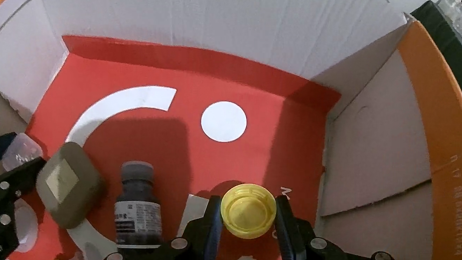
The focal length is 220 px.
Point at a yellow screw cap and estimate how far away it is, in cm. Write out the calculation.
Position in the image: (249, 211)
Edge pixels: (248, 183), (248, 239)
Span in pixels = 239 - 183 = 56 px
Physical span ~ 3.0 cm
Distance = focal length * physical span / span in pixels = 220 * 3.0 / 56 = 11.8 cm
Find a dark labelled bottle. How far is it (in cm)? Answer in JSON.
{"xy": [138, 211], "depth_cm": 9.7}
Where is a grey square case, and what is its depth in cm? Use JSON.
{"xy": [68, 185], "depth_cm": 9.7}
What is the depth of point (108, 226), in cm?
11.1
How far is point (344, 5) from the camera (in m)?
0.088
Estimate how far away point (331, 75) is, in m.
0.134
